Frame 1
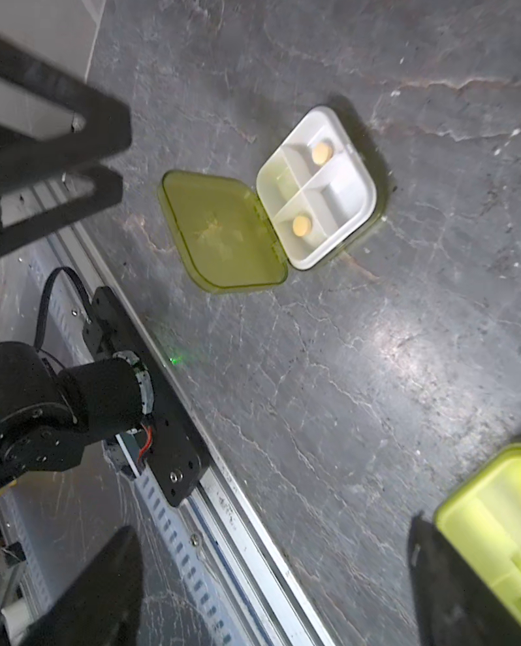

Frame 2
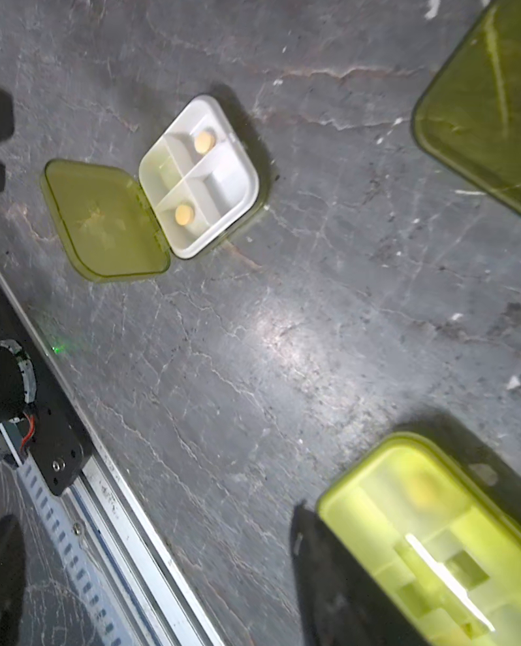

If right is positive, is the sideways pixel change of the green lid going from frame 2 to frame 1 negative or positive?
positive
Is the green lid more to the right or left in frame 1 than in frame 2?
right
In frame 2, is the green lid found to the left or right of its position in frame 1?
left
